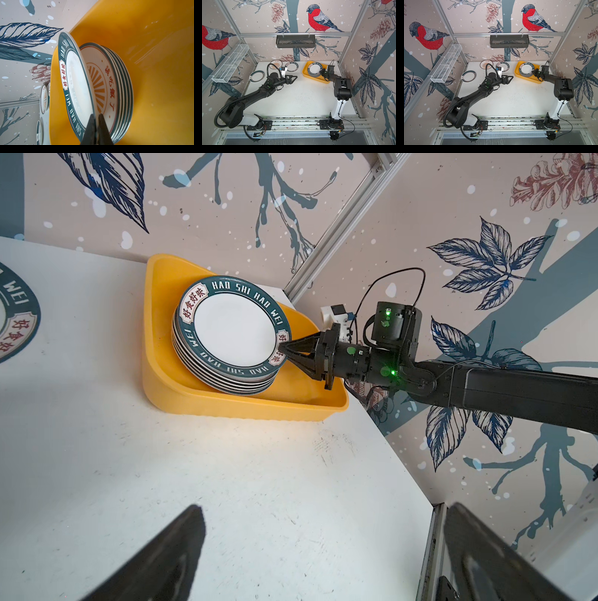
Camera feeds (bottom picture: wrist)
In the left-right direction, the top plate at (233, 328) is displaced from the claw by 145 millimeters left.
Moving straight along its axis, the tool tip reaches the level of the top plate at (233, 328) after 349 millimeters.
